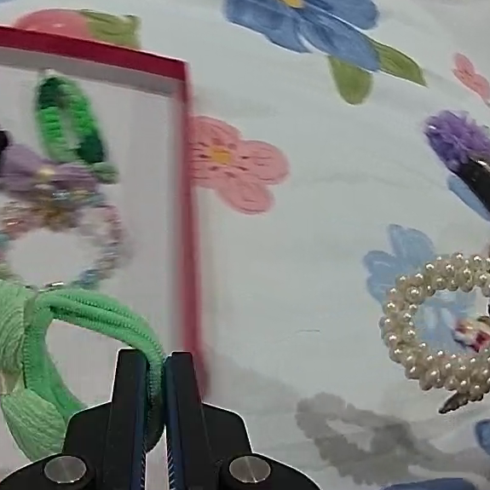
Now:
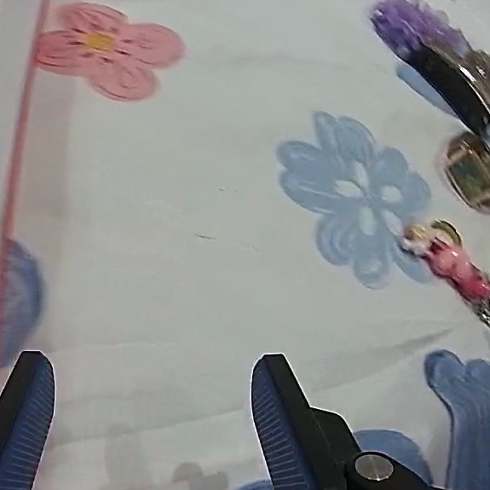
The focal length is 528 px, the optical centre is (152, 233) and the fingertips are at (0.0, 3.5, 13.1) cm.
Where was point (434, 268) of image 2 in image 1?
[480, 354]
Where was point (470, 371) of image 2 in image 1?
out of view
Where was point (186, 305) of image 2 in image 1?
[307, 386]
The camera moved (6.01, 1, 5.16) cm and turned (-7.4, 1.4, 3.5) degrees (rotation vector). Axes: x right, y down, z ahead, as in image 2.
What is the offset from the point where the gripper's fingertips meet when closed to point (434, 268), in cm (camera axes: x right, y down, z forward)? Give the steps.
Match in image 1: (480, 354)
Lens distortion: too large to triangulate
Estimated depth ≈ 25.3 cm
Right of the camera ≈ 15.1 cm
Down from the camera ≈ 1.9 cm
From the fingertips = (right, down, depth) − fingertips = (15.1, 1.9, 25.3) − (0.0, 3.5, 13.1) = (15.1, -1.6, 12.2) cm
Between the fingers? no
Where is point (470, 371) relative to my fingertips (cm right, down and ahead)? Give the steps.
Match in image 1: out of view, so can't triangulate
Estimated depth ≈ 20.9 cm
Right of the camera ≈ 15.0 cm
Down from the camera ≈ 6.5 cm
From the fingertips = (right, down, depth) − fingertips = (15.0, 6.5, 20.9) − (0.0, 3.5, 13.1) = (15.0, 3.0, 7.8) cm
Between the fingers? no
